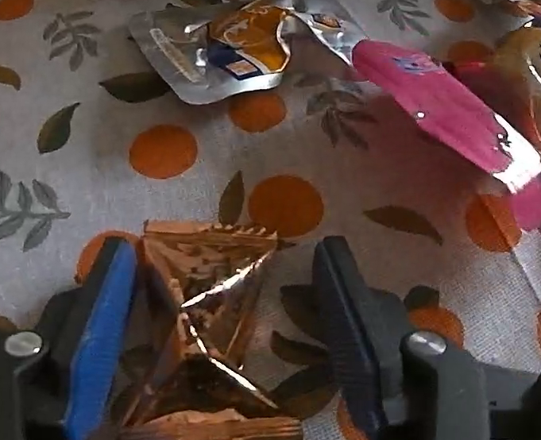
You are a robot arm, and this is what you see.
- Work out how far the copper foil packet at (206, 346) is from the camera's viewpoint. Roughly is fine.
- approximately 4 in
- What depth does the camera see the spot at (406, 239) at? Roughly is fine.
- approximately 5 in
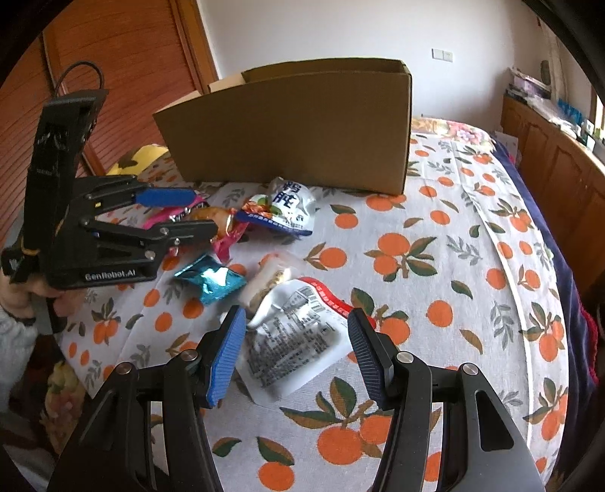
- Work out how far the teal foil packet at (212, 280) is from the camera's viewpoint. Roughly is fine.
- approximately 7 in
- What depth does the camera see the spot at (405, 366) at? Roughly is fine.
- approximately 3 in
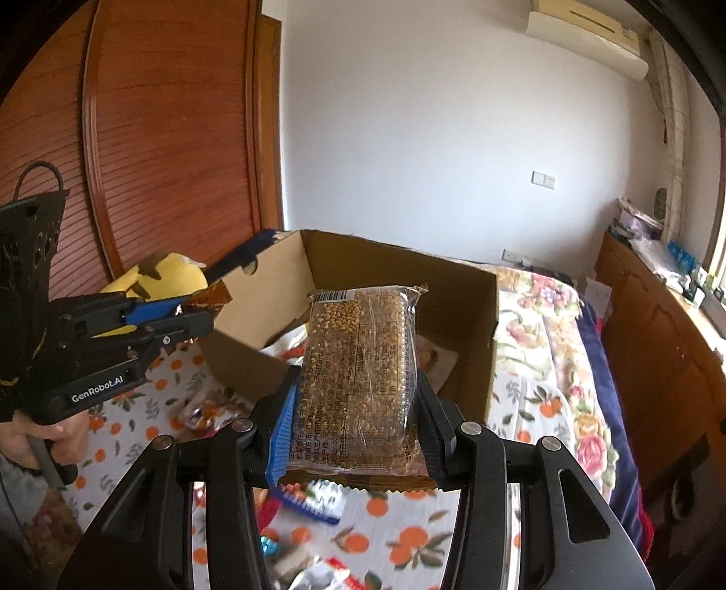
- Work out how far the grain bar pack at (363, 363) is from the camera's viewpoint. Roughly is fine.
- approximately 4 in
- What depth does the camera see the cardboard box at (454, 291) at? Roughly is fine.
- approximately 14 in
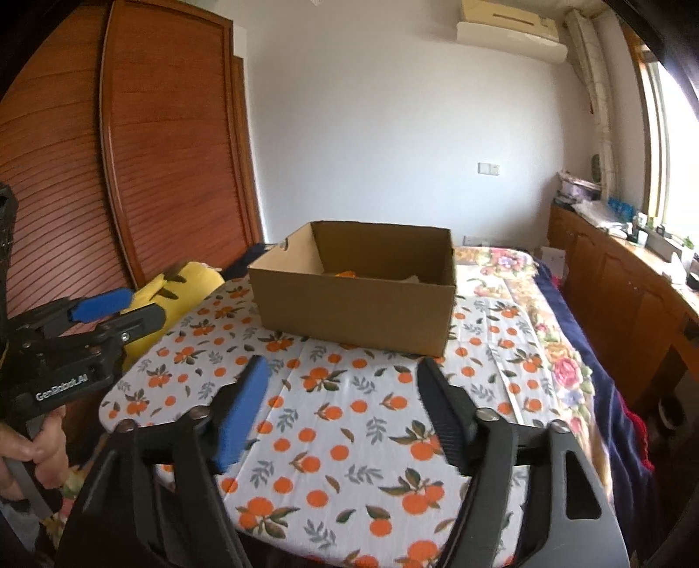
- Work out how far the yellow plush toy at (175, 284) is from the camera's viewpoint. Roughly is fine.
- approximately 27 in
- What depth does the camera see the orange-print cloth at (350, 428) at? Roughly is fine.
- approximately 11 in
